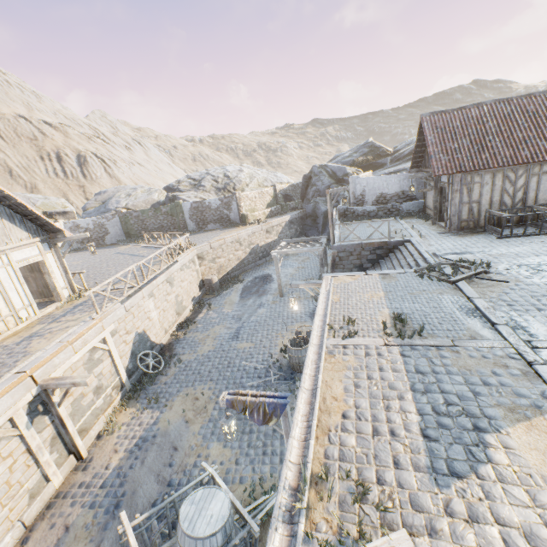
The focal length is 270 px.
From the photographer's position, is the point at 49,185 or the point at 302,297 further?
the point at 49,185

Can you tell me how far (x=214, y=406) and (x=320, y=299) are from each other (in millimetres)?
5414

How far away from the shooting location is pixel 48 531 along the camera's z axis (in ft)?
22.3

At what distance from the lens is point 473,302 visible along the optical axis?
7492mm

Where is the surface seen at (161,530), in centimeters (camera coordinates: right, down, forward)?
(-225, 514, 547)

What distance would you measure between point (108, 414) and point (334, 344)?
8.78 meters

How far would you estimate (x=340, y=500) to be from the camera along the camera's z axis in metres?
3.58

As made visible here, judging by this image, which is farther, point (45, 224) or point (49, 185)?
point (49, 185)

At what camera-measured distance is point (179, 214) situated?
27.6m

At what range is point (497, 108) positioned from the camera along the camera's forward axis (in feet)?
45.3

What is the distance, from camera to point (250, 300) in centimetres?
1802

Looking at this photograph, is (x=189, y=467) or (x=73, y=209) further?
(x=73, y=209)

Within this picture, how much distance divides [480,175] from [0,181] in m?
61.1

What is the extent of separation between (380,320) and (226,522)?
5.59 meters

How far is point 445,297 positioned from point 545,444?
190 inches

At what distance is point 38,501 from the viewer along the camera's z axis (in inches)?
286

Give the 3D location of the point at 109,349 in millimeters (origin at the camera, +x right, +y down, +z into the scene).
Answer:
(-6251, 2921, 10445)

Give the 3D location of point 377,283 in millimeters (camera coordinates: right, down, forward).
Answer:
(3717, 352, 9789)

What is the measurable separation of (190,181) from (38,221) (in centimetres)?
2684

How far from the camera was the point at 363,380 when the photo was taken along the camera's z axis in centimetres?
548

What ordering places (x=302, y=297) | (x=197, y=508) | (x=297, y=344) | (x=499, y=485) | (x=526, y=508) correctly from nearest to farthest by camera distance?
(x=526, y=508) < (x=499, y=485) < (x=197, y=508) < (x=297, y=344) < (x=302, y=297)

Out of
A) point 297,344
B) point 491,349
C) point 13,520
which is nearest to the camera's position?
point 491,349

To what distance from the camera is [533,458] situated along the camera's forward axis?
370cm
